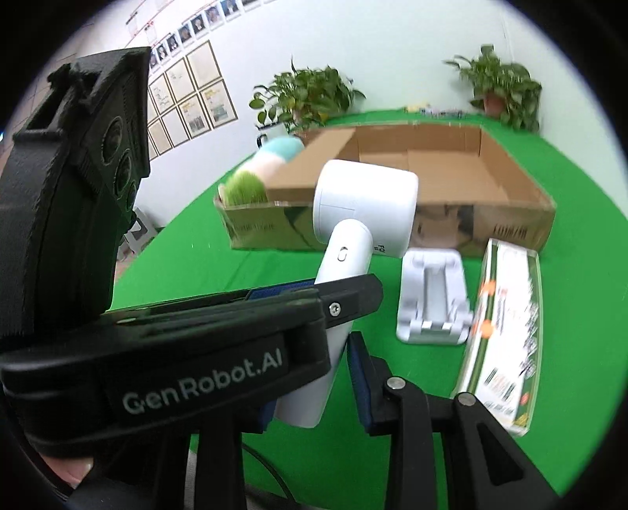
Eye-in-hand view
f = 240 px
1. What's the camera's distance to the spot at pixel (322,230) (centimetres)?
13.9 cm.
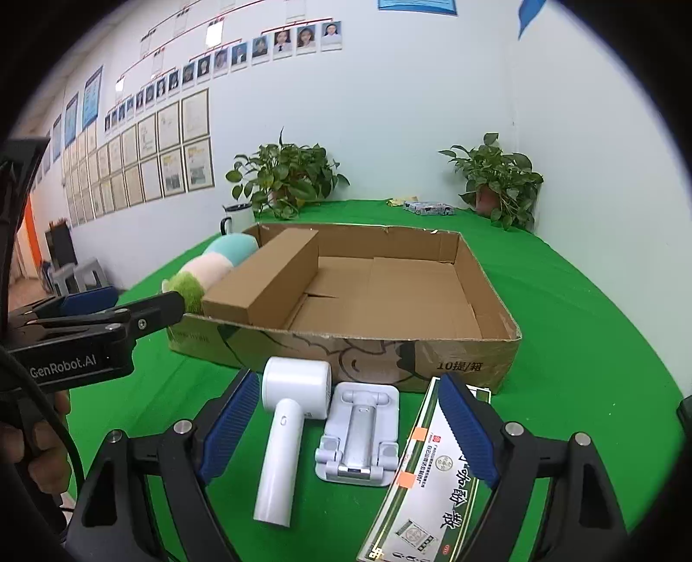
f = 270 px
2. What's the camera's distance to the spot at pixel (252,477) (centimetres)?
17.7 cm.
